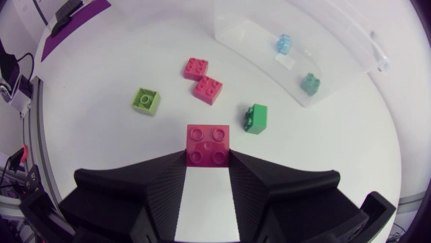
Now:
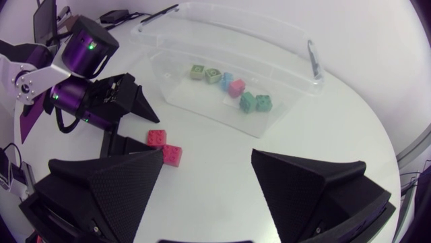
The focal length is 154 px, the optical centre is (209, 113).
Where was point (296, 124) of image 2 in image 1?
[339, 111]
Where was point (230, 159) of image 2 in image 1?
[271, 117]
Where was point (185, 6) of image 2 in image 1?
out of view
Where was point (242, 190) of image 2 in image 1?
[274, 156]
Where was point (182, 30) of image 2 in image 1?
out of view
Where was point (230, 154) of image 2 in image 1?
[272, 112]
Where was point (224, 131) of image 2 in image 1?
[271, 86]
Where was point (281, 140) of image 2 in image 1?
[323, 120]
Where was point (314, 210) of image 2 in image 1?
on the gripper
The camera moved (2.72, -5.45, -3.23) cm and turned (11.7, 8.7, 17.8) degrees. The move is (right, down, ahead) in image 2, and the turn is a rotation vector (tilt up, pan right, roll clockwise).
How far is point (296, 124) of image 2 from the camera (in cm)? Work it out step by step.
In image 1: (339, 111)
Lens distortion: too large to triangulate
Depth by eye ≈ 31.3 cm
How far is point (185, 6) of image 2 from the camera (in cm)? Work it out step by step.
In image 1: out of view, so can't triangulate
Depth by eye ≈ 27.6 cm
